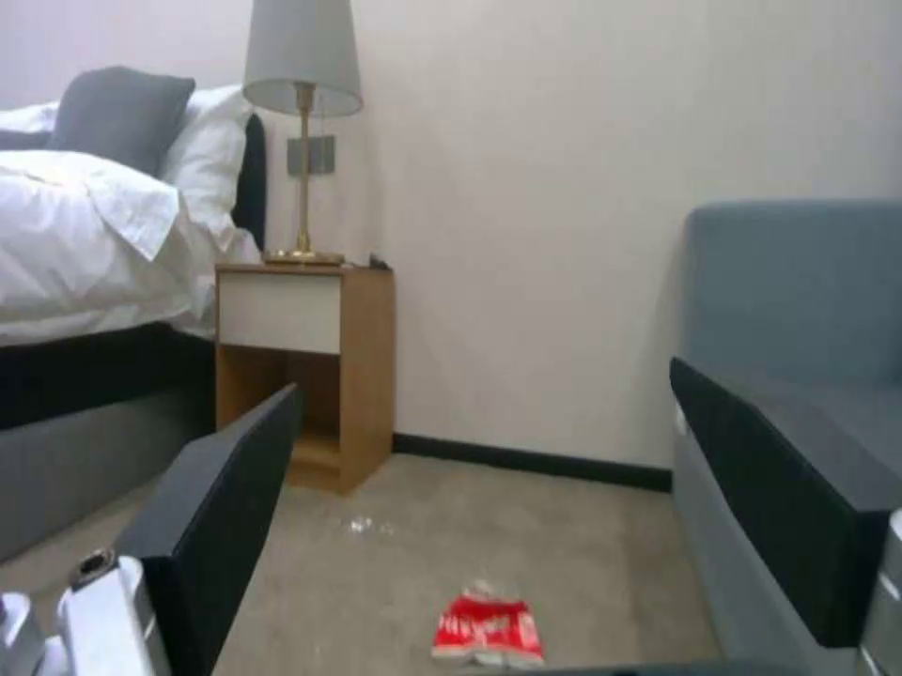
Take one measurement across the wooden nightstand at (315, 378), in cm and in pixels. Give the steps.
Actual size ≈ 49.4 cm
Endpoints: (216, 378), (394, 378)
Size in the image = 394 - 216 = 178 px
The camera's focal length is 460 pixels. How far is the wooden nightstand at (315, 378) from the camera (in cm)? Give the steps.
Distance from the camera = focal length · actual size / size in the image = 460 · 49.4 / 178 = 127.7 cm
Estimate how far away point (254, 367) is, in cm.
137.7
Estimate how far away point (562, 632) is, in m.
0.742
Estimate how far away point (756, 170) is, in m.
1.158
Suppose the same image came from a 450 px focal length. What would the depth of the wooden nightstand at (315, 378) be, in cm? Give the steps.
Distance from the camera = focal length · actual size / size in the image = 450 · 49.4 / 178 = 124.9 cm
